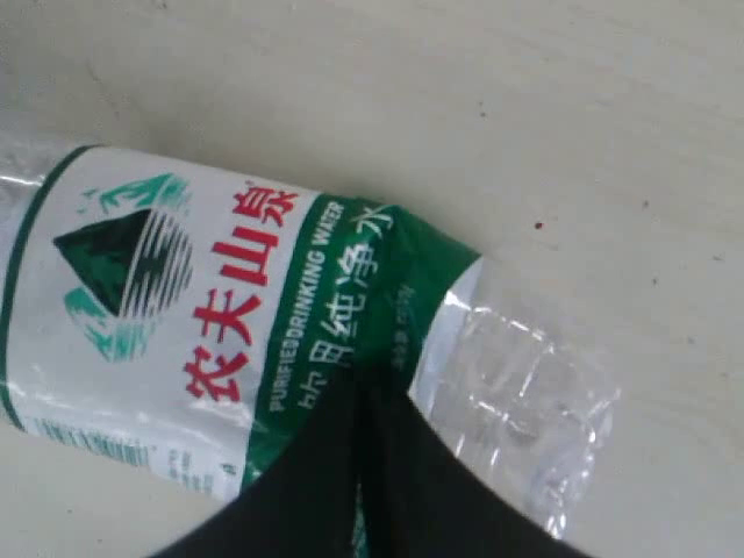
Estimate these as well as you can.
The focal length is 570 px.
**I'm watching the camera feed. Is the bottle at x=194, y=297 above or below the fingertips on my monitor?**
The bottle at x=194, y=297 appears above the fingertips in the photo.

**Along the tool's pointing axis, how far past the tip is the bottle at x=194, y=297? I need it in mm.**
Around 7mm to go.

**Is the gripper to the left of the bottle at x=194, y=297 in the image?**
No.

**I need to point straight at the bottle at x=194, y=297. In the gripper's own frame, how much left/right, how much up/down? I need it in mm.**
The gripper should go 36mm left and 22mm up.

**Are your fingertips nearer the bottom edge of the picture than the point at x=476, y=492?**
No.

